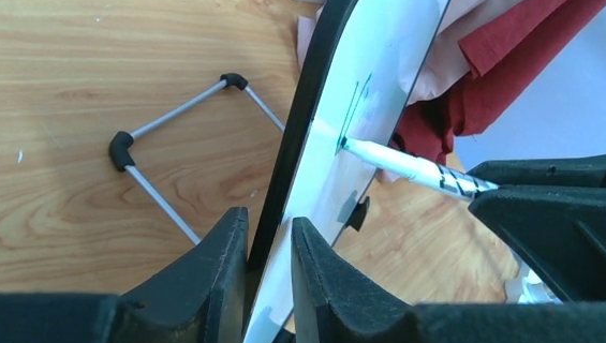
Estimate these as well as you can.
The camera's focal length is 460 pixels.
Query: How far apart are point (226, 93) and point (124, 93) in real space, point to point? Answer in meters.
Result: 0.099 m
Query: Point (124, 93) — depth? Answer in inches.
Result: 11.5 in
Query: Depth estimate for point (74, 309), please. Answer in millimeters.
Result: 32 mm
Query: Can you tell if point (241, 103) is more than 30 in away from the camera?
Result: no
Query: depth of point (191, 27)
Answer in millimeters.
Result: 379 mm
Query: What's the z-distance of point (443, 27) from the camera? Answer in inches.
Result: 17.2 in
